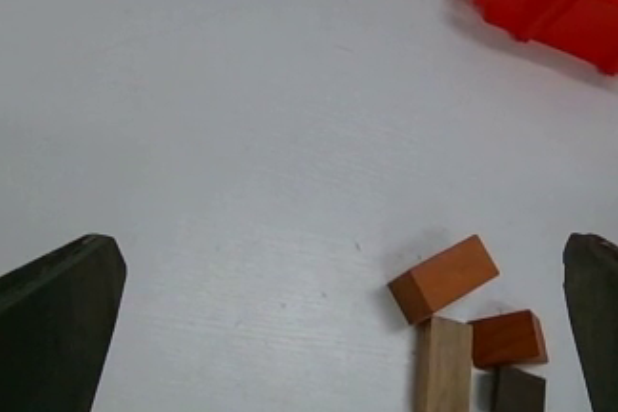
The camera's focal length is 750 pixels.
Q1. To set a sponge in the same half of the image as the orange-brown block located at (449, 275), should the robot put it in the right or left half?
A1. right

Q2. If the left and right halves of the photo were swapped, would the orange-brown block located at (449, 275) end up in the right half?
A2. no

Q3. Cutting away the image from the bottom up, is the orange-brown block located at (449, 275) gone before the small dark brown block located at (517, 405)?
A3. no

